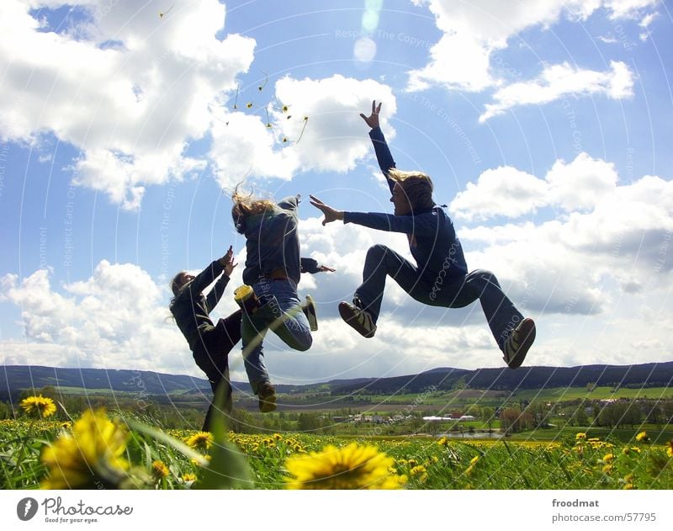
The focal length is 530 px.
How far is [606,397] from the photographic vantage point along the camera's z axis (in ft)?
10.6

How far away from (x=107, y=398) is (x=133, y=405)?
19cm

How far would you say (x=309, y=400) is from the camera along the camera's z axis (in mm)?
3768

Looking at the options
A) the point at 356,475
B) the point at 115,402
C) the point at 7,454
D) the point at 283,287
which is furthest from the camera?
the point at 283,287

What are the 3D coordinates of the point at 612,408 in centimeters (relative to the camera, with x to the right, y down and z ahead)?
(171, 89, 331)

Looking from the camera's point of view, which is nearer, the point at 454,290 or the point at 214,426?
the point at 214,426

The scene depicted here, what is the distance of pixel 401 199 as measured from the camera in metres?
4.10

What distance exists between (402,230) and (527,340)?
3.63ft

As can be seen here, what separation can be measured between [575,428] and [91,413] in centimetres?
307

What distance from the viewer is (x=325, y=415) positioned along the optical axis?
3512mm

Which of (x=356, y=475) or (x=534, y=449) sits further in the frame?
(x=534, y=449)

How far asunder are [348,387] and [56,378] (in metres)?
1.82

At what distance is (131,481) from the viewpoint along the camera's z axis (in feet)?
5.09

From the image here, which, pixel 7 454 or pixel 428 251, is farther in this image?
pixel 428 251

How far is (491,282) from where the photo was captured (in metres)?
3.88

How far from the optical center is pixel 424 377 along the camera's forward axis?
12.0 ft

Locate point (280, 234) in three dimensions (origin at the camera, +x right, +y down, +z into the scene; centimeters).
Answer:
(-43, -24, 412)

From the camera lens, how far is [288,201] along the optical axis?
4340 mm

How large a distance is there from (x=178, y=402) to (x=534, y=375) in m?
2.28

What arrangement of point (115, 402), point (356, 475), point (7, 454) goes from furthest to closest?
point (115, 402) > point (7, 454) > point (356, 475)

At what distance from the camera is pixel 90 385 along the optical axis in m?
2.68

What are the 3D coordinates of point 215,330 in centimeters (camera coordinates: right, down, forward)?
(-100, 54, 443)

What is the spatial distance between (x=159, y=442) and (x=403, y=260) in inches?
92.7
